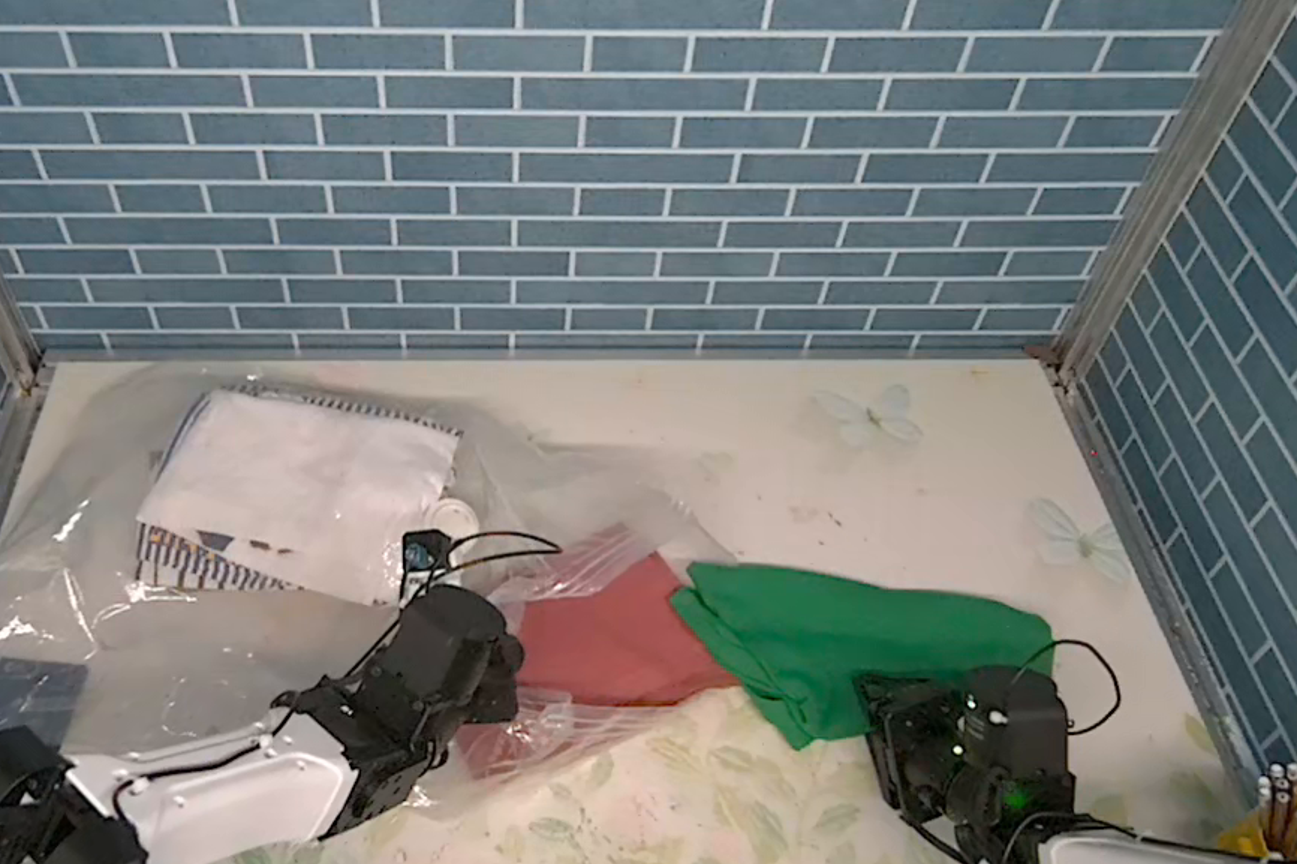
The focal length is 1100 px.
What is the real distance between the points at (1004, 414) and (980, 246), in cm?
18.7
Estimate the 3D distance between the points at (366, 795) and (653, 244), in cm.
69.8
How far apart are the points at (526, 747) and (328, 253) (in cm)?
57.4
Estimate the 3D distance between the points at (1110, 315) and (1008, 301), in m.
0.11
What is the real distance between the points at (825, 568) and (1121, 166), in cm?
49.1
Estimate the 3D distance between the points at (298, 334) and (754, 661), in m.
0.62
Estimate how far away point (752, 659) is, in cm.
95.3
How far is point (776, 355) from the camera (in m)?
1.28
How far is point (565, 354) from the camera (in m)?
1.27
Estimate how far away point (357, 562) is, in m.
0.98
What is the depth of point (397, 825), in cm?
89.4
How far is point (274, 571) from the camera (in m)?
0.99
